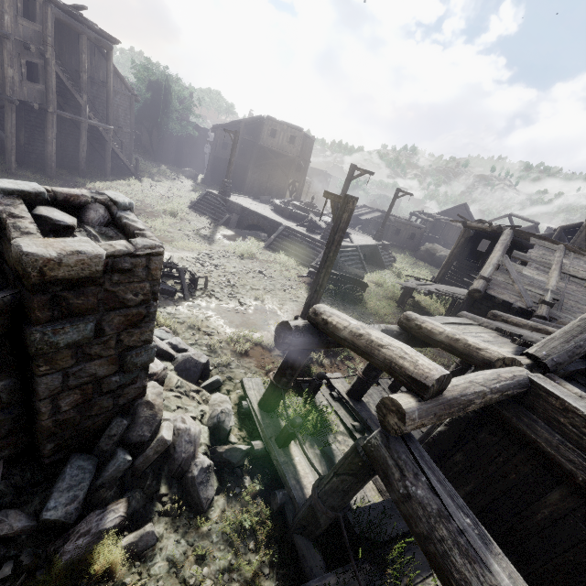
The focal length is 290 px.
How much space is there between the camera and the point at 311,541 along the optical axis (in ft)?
13.6

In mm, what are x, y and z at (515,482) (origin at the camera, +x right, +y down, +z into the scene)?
(3031, 2594, 4000)

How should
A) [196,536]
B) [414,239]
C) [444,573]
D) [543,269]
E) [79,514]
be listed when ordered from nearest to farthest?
[444,573] < [79,514] < [196,536] < [543,269] < [414,239]

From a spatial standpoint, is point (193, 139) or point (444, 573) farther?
point (193, 139)

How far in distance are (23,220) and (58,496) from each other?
126 inches

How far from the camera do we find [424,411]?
3131mm

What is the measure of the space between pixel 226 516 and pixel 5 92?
23.0m

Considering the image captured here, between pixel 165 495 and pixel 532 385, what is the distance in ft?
17.5

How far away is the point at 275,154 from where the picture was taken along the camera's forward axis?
121 feet

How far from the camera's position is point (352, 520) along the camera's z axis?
4.49 meters

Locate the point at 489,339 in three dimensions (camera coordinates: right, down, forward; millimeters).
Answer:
(3977, 936, 5934)

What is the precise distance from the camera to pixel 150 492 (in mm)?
4098

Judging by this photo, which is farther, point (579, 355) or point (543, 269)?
point (543, 269)

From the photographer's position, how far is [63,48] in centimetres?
1939

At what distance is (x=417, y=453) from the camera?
10.1 ft

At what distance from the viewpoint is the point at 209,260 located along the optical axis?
1392 cm

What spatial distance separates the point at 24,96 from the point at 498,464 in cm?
2548

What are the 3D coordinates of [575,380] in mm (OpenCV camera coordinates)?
(4673, 1447, 4848)

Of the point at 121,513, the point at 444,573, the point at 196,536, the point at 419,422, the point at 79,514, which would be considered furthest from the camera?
the point at 196,536

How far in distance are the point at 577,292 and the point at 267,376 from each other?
14.8 metres

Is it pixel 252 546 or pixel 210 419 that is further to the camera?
pixel 210 419

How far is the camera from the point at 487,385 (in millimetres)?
3668

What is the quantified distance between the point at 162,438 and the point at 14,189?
353cm
